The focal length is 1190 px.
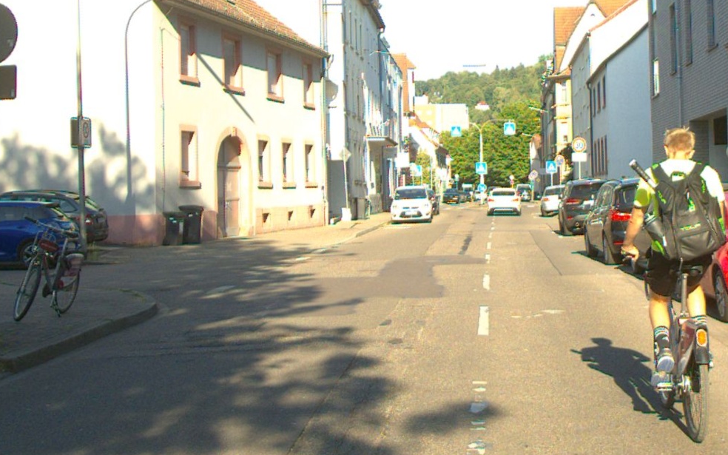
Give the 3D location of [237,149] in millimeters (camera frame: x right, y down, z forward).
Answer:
(-4225, -2507, 40331)

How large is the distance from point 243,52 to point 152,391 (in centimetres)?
3115

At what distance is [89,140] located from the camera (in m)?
29.3

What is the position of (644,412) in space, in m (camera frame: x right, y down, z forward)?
(1.92, 1.21, 8.16)

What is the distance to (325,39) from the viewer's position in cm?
5092

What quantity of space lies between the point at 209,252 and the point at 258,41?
11848mm

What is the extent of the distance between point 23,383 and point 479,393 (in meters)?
4.34

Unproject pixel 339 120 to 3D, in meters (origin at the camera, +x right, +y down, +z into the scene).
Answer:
(-1.07, -4.37, 50.97)

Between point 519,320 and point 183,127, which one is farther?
point 183,127

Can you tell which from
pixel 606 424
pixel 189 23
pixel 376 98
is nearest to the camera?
pixel 606 424

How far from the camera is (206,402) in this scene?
9.11 metres

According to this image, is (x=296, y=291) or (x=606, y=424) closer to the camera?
(x=606, y=424)

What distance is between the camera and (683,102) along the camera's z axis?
34.4 meters

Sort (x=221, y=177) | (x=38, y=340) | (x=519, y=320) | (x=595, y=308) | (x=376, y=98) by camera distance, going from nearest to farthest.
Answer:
(x=38, y=340) → (x=519, y=320) → (x=595, y=308) → (x=221, y=177) → (x=376, y=98)

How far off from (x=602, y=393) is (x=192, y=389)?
129 inches

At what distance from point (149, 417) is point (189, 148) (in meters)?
28.1

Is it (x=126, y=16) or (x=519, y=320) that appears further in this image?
(x=126, y=16)

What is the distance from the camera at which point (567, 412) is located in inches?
324

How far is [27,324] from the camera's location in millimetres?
14339

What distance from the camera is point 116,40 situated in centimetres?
3373

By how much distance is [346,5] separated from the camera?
190 ft

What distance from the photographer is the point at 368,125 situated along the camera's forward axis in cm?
6657

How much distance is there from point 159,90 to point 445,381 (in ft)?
83.7
